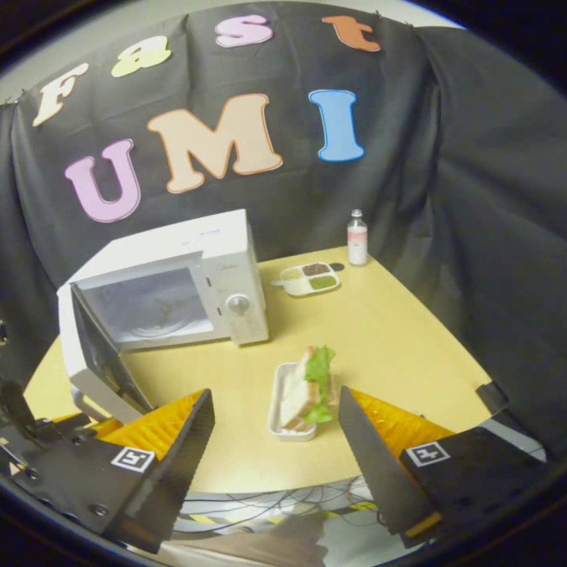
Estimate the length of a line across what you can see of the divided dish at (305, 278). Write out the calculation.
Actual size ≈ 18.0 cm
Opposite edges: (277, 285), (337, 274)
Size in the image = √((337 - 277)² + (285 - 274)²) = 61 px
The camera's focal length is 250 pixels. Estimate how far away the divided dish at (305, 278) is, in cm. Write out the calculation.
Distance from the camera = focal length · actual size / size in the image = 250 · 18.0 / 61 = 73.8 cm
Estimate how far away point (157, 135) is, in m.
0.553
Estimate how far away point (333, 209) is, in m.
0.802
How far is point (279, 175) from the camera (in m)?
0.706
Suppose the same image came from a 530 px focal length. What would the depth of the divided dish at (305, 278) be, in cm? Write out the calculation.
Distance from the camera = focal length · actual size / size in the image = 530 · 18.0 / 61 = 156.4 cm
